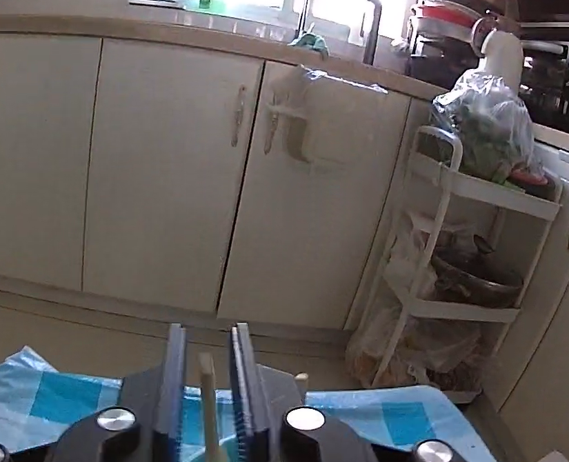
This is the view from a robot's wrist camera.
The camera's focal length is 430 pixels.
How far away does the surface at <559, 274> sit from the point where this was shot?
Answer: roughly 85.4cm
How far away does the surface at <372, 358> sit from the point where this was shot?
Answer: roughly 98.6cm
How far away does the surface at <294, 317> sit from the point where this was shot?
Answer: roughly 115.3cm
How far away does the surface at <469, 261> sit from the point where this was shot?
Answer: roughly 96.7cm
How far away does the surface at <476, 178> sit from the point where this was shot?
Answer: roughly 78.3cm
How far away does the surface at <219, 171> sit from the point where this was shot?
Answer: roughly 96.3cm
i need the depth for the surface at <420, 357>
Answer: roughly 98.9cm
